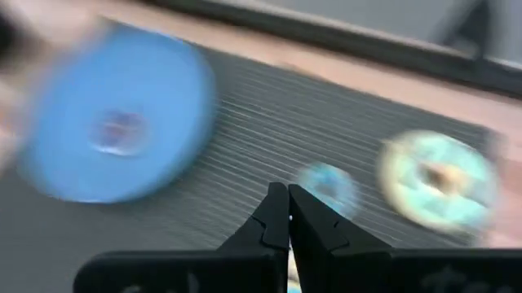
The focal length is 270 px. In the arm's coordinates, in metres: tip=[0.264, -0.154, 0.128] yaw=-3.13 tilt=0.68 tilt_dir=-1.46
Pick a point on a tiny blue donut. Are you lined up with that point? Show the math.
Tiny blue donut: at (326, 185)
Where the gripper would land, going straight down: (285, 219)
Error right in the image: about 0.040 m
Error up in the image: about 0.032 m
Image right, in the arm's axes = (cos(yaw), sin(yaw)) = (cos(-3.13), sin(-3.13)) = (-1.000, -0.012)
Image up, in the arm's axes = (-sin(yaw), cos(yaw)) = (0.012, -1.000)
Move = error right * image right + error up * image up = 0.040 * (-1.000, -0.012) + 0.032 * (0.012, -1.000) = (-0.040, -0.032) m
Goal = tip + move = (0.264, -0.154) + (-0.040, -0.032) = (0.224, -0.186) m
Length of the move = sqrt((-0.040)^2 + (-0.032)^2) = 0.051 m
Lined up (within 0.02 m)? 0.051 >= 0.02, so no
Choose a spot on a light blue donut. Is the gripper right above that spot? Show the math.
Light blue donut: at (436, 181)
Where the gripper would land, going straight down: (285, 219)
Error right in the image: about 0.132 m
Error up in the image: about 0.030 m
Image right, in the arm's axes = (cos(yaw), sin(yaw)) = (cos(-3.13), sin(-3.13)) = (-1.000, -0.012)
Image up, in the arm's axes = (-sin(yaw), cos(yaw)) = (0.012, -1.000)
Move = error right * image right + error up * image up = 0.132 * (-1.000, -0.012) + 0.030 * (0.012, -1.000) = (-0.132, -0.032) m
Goal = tip + move = (0.264, -0.154) + (-0.132, -0.032) = (0.132, -0.186) m
Length of the move = sqrt((-0.132)^2 + (-0.032)^2) = 0.136 m
Lined up (within 0.02 m)? 0.136 >= 0.02, so no
